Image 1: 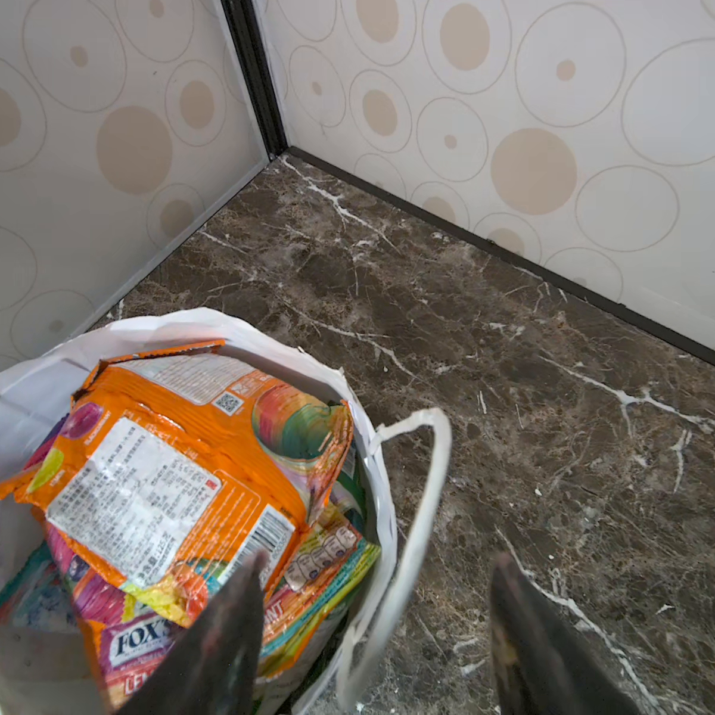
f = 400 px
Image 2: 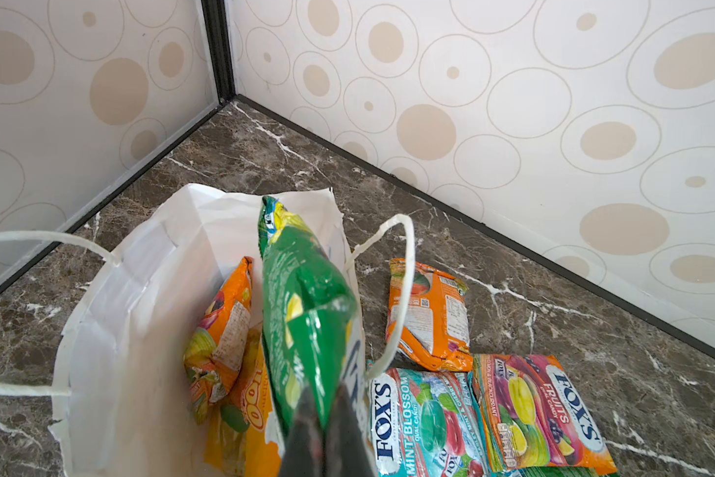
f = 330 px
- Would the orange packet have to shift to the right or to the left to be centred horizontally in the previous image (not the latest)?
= right
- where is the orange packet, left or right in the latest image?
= left
